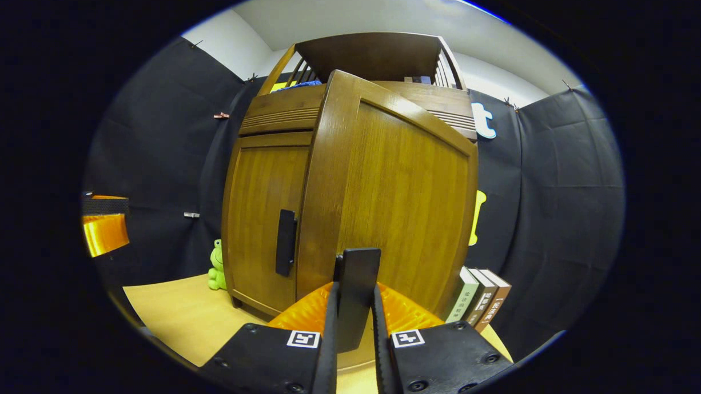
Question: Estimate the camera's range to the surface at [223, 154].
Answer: 882 mm

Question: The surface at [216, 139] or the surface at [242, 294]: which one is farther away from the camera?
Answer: the surface at [216, 139]

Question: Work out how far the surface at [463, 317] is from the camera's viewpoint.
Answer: 321 mm

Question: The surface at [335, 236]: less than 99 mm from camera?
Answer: nope

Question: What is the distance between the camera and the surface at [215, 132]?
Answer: 836 mm

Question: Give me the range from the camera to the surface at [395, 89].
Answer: 318 mm

